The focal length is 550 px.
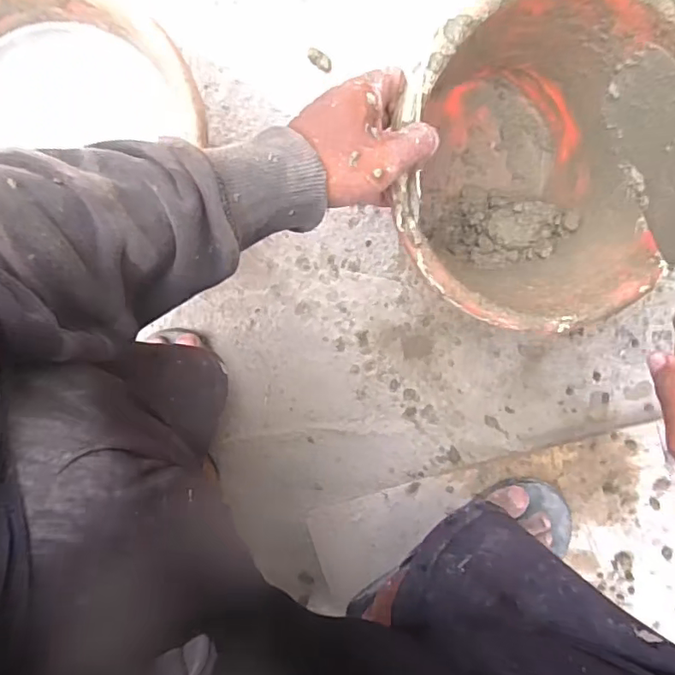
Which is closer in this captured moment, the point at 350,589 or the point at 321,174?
the point at 321,174

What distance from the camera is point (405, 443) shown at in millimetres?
583

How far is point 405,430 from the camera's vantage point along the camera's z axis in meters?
0.582

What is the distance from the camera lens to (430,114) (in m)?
0.513

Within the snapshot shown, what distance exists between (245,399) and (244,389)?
1.0cm

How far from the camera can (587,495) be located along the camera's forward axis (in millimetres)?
565

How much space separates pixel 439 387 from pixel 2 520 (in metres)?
0.460

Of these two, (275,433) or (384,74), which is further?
(275,433)

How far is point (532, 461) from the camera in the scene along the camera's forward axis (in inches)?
22.44

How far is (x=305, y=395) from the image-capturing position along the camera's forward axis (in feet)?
1.899

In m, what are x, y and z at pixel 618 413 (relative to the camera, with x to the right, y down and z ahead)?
(0.284, 0.078, 0.560)

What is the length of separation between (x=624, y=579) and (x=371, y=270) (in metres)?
0.408

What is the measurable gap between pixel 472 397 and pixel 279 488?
22.7 cm

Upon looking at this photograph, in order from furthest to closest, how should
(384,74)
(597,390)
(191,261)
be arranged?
(597,390) > (384,74) > (191,261)

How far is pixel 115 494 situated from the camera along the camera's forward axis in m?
0.199

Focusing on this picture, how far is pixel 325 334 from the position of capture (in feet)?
1.861

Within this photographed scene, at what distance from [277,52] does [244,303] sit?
243 millimetres

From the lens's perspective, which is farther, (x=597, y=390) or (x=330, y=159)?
(x=597, y=390)

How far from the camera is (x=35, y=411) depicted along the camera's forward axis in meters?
0.194

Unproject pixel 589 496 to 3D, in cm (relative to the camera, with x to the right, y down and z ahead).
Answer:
(25.7, 16.4, 56.5)

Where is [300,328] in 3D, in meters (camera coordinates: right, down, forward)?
(-0.038, -0.008, 0.566)

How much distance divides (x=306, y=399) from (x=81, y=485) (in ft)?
1.294

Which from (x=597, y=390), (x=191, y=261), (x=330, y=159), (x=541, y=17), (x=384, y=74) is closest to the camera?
(x=191, y=261)
